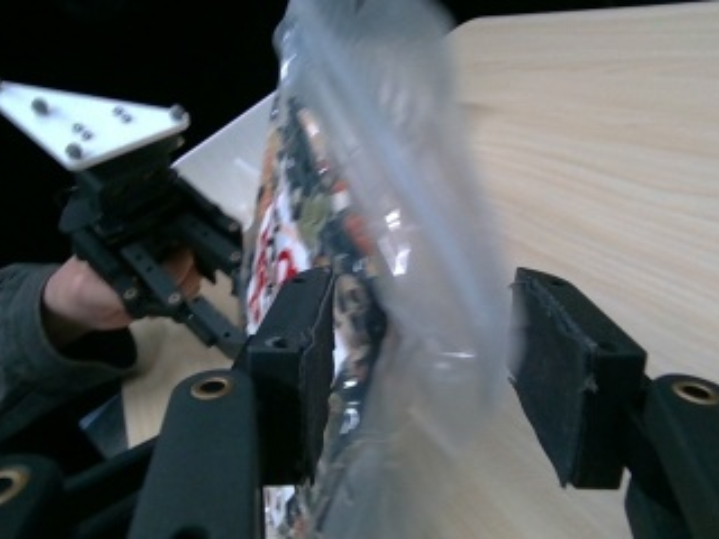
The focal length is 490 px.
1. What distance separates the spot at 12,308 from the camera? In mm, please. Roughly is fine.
It's 347 mm away.
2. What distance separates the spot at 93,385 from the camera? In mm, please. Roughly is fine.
It's 381 mm away.
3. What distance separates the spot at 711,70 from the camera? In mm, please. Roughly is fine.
It's 334 mm away.
